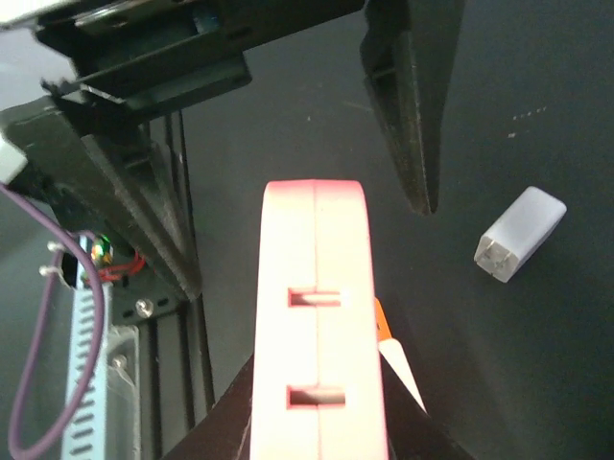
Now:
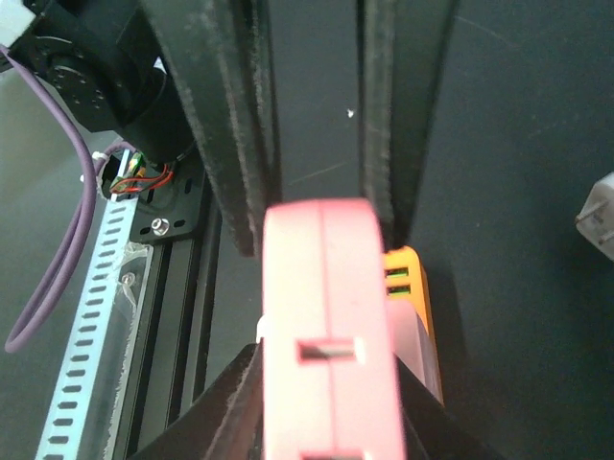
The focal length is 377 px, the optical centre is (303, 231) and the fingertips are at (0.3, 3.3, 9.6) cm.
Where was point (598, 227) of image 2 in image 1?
[488, 261]
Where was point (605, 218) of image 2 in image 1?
[491, 256]
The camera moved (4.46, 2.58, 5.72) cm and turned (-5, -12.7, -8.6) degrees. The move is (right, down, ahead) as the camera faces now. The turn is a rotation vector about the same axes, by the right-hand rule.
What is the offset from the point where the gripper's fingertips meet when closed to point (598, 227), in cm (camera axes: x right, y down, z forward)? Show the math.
Same point in image 1: (488, 261)
Lens distortion: small
Corrected for the turn = (488, 261) rotated by (5, 12.7, 8.6) degrees = (599, 268)
Disparity in y = 268 − 227 = 41 px
Pixels from centre = 268 − 231 = 37 px
Depth = (focal length × move down − pixels from centre × move ahead) / disparity = (377 × 2.58 − 37 × 5.72) / 41 = (972.66 − 211.64) / 41 = 761.02 / 41 = 18.6 cm
Right of the camera ≈ 14.8 cm
Down from the camera ≈ -0.2 cm
From the fingertips = (right, down, depth) − fingertips = (14.8, -0.2, 18.6) − (0.3, 3.3, 9.6) = (14.5, -3.5, 9.0) cm
Would the fingertips close on that exact spot? no
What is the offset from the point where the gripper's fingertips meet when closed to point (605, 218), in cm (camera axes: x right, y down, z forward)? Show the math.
Same point in image 1: (491, 256)
Lens distortion: small
Corrected for the turn = (491, 256) rotated by (5, 12.7, 8.6) degrees = (604, 263)
Disparity in y = 263 − 218 = 45 px
Pixels from centre = 263 − 231 = 32 px
Depth = (focal length × move down − pixels from centre × move ahead) / disparity = (377 × 2.58 − 32 × 5.72) / 45 = (972.66 − 183.04) / 45 = 789.62 / 45 = 17.5 cm
Right of the camera ≈ 14.3 cm
Down from the camera ≈ -0.6 cm
From the fingertips = (right, down, depth) − fingertips = (14.3, -0.6, 17.5) − (0.3, 3.3, 9.6) = (14.0, -3.9, 7.9) cm
Would the fingertips close on that exact spot? no
